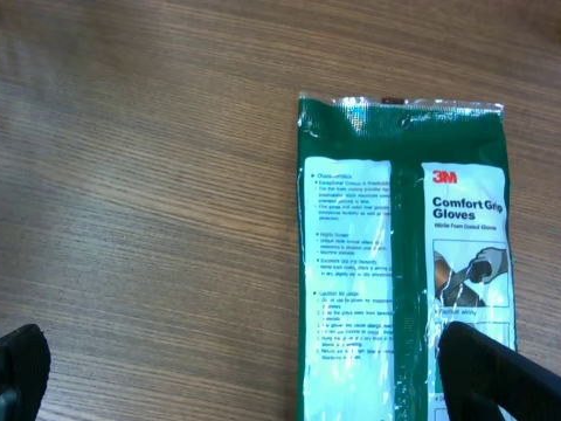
i need the depth for the spot at (87,297)
a) 12.5 centimetres
b) 36.7 centimetres
c) 21.5 centimetres
d) 62.9 centimetres
Answer: c)
What is the distance between the spot at (87,297) and the spot at (361,77), measured point to point?
a) 32.5 centimetres
b) 22.2 centimetres
Answer: b)
How far is the spot at (319,185) from me, looking through this camera?
a) 49.3 centimetres
b) 23.5 centimetres
Answer: b)
